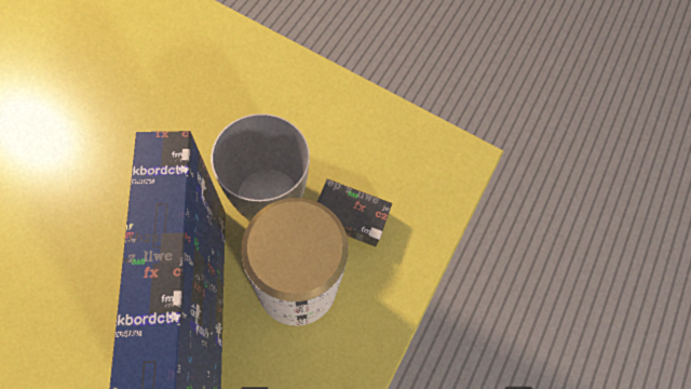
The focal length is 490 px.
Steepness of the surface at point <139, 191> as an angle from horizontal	0 deg
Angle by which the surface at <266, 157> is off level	81 deg
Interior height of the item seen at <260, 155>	8.0 centimetres
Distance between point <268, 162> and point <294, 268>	16.2 centimetres
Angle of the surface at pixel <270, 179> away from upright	90 deg
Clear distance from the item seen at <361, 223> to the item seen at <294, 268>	2.3 centimetres
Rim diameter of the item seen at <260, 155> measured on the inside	6.9 centimetres
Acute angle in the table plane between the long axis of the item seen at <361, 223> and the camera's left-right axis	20 deg
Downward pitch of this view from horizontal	67 deg
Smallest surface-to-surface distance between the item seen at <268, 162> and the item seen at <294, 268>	1.4 centimetres
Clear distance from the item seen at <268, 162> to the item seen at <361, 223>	1.3 centimetres
